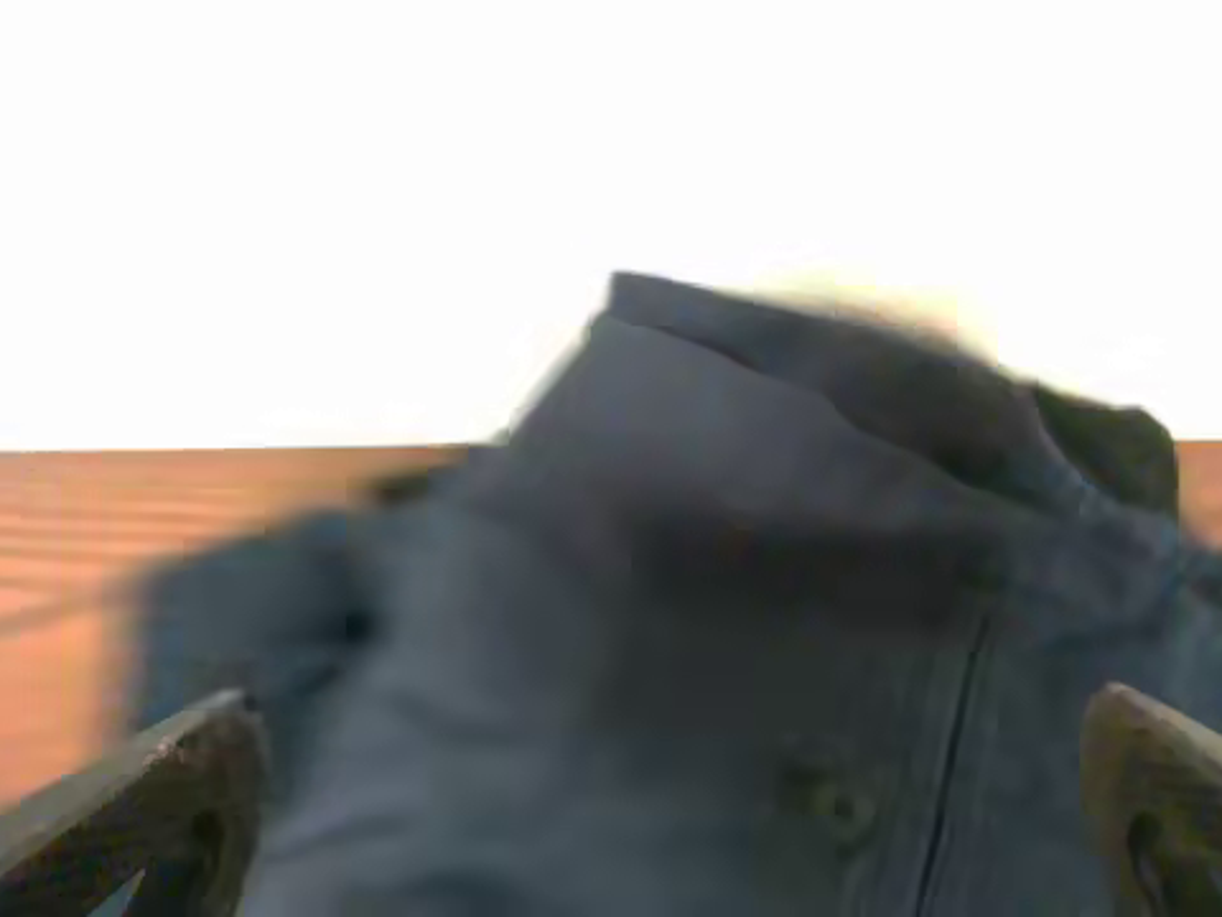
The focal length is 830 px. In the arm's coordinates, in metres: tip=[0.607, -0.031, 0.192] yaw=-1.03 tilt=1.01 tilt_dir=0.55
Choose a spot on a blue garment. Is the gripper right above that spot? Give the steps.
Blue garment: pixel (749, 620)
Going straight down, the gripper lands at: (670, 877)
Gap right in the image: about 0.020 m
Gap up in the image: about 0.061 m
Image right, in the arm's axes = (cos(yaw), sin(yaw)) = (cos(-1.03), sin(-1.03)) = (0.515, -0.857)
Image up, in the arm's axes = (-sin(yaw), cos(yaw)) = (0.857, 0.515)
Move = gap right * image right + gap up * image up = 0.020 * (0.515, -0.857) + 0.061 * (0.857, 0.515) = (0.063, 0.014) m
Goal = tip + move = (0.607, -0.031) + (0.063, 0.014) = (0.670, -0.017) m
Length of the move = sqrt(0.063^2 + 0.014^2) = 0.065 m
Lined up (within 0.02 m)? 0.065 >= 0.02, so no
